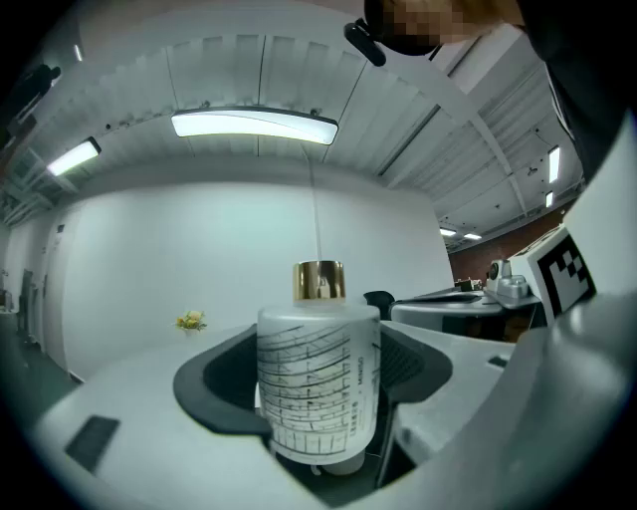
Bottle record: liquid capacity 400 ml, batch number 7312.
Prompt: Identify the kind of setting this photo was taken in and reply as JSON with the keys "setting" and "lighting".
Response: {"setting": "indoor room with white walls", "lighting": "bright ceiling lights"}

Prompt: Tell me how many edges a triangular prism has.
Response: A triangular prism has nine edges.

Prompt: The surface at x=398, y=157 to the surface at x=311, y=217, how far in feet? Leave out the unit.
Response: 4.4

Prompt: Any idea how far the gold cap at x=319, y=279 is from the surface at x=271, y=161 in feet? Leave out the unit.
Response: 5.6

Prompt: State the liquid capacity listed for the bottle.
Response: The bottle's listed liquid capacity is 400 ml.

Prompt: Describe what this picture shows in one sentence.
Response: A fisheye view shows a frosted bottle with a shiny gold cap held between dark gripper jaws, in a white-walled room with ceiling lights and part of a person at the top.

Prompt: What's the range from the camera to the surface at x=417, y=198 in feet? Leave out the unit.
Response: 6.2

